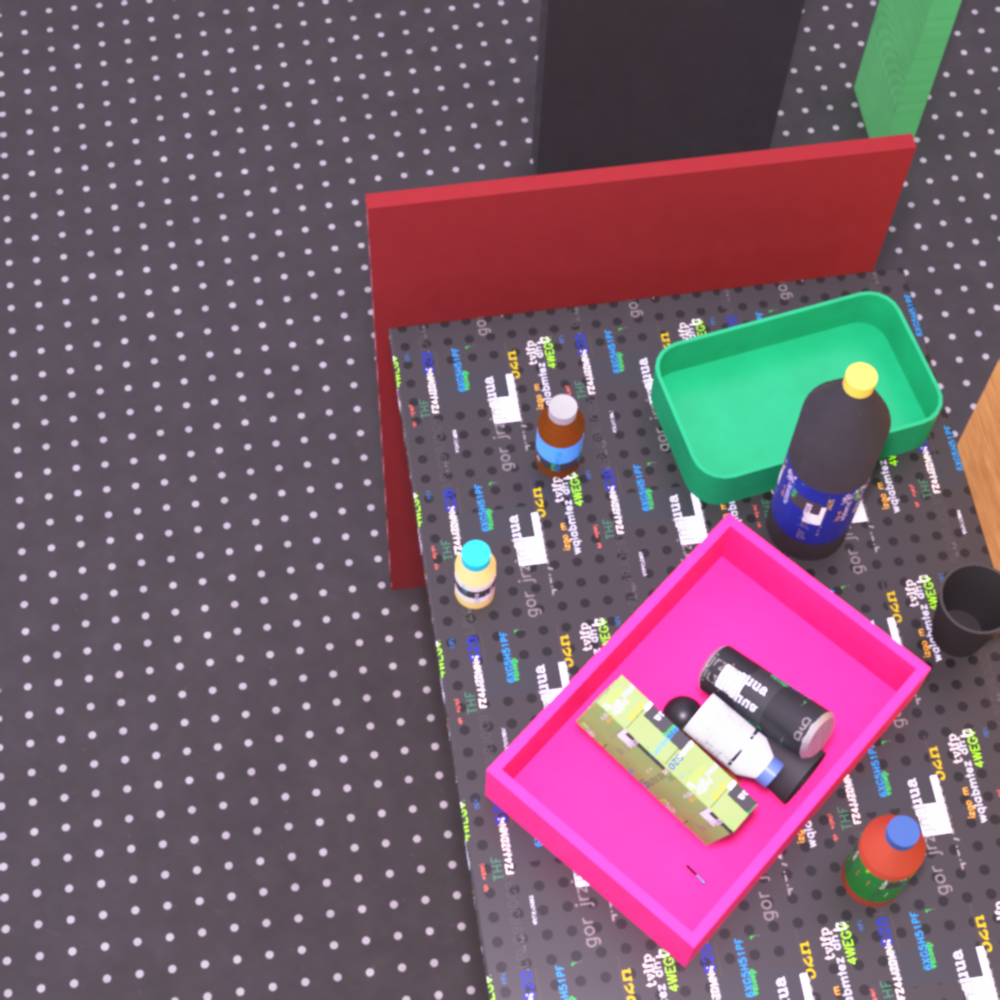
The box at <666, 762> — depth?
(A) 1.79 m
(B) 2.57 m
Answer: (A) 1.79 m
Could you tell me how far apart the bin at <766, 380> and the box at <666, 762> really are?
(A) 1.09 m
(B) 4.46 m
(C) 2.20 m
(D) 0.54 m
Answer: (D) 0.54 m
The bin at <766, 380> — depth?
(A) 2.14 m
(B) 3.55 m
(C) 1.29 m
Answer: (A) 2.14 m
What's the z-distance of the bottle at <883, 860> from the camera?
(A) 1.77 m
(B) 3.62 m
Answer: (A) 1.77 m
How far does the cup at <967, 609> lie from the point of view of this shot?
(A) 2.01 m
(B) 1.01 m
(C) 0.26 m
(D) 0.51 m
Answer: (A) 2.01 m
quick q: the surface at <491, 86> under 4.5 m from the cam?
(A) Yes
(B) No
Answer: (A) Yes
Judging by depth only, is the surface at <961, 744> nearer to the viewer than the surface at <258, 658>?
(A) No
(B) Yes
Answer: (B) Yes
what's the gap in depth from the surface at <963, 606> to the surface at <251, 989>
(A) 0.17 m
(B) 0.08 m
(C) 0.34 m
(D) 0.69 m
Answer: (D) 0.69 m
